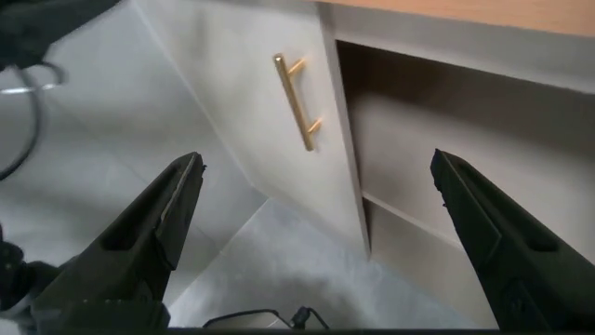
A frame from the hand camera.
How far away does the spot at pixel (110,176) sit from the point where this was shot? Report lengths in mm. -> 654
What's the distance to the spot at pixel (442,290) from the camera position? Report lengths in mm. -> 714
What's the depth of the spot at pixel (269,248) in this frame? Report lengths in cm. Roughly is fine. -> 99
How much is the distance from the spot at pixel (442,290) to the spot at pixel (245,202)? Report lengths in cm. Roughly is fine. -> 60
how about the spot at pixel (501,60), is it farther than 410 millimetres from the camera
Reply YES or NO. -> NO
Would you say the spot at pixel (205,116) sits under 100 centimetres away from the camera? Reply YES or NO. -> YES
